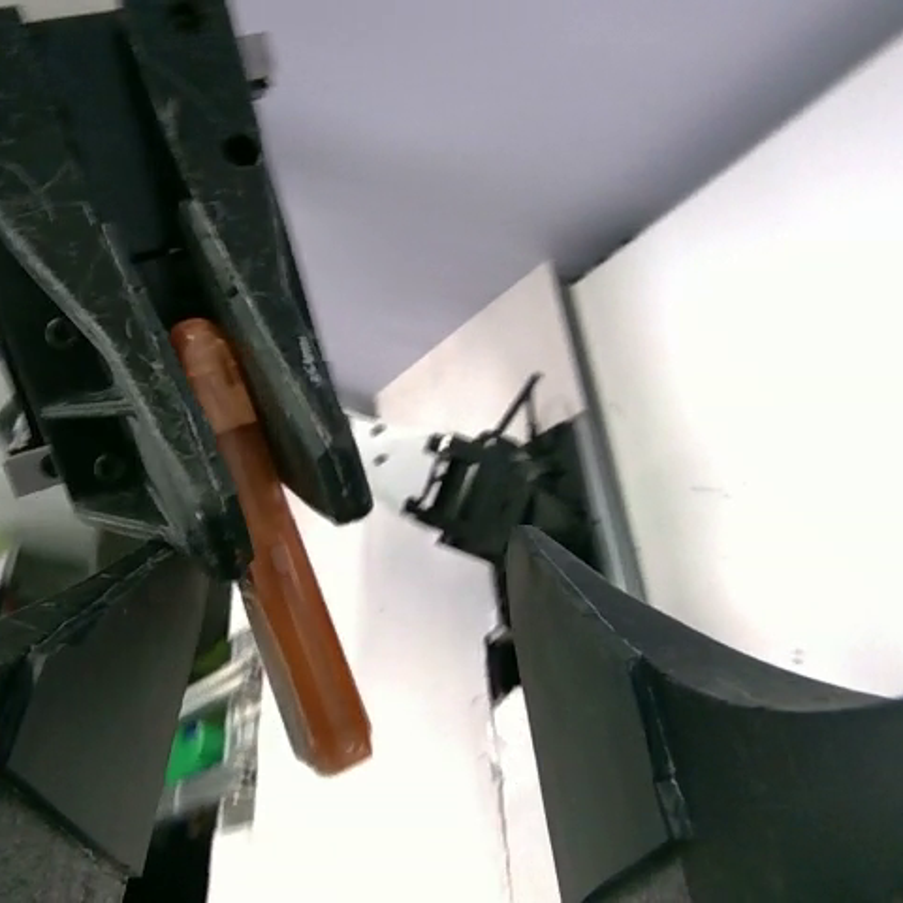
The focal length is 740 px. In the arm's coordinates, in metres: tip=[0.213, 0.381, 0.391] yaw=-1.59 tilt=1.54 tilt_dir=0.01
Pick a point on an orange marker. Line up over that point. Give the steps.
Orange marker: at (301, 653)
Going straight down, the gripper lands at: (354, 540)
Error right in the picture ~ -0.003 m
Error up in the picture ~ -0.026 m
Picture right, in the arm's axes = (cos(yaw), sin(yaw)) = (cos(-1.59), sin(-1.59)) = (-0.019, -1.000)
Picture up, in the arm's axes = (-sin(yaw), cos(yaw)) = (1.000, -0.019)
Move = error right * picture right + error up * picture up = -0.003 * (-0.019, -1.000) + (-0.026) * (1.000, -0.019) = (-0.026, 0.003) m
New position = tip + move = (0.213, 0.381) + (-0.026, 0.003) = (0.187, 0.384) m
Length of the move = sqrt((-0.026)**2 + 0.003**2) = 0.026 m
Lined up before moving (within 0.02 m)? 0.026 >= 0.02, so no
